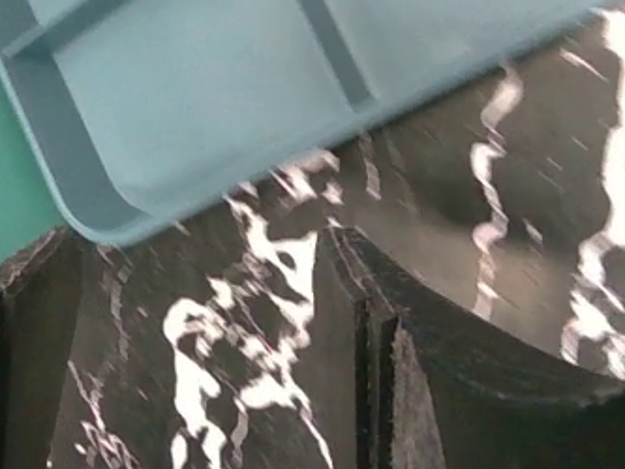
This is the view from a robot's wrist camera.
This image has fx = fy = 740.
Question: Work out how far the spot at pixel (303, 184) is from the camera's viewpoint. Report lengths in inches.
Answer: 9.5 in

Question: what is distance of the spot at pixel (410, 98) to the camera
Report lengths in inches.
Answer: 8.0 in

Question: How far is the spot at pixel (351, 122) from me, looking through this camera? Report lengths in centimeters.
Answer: 20.7 cm

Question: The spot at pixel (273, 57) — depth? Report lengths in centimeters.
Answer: 23.4 cm

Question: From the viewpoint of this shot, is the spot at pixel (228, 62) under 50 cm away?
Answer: yes

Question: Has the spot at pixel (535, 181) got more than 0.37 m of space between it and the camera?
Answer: no

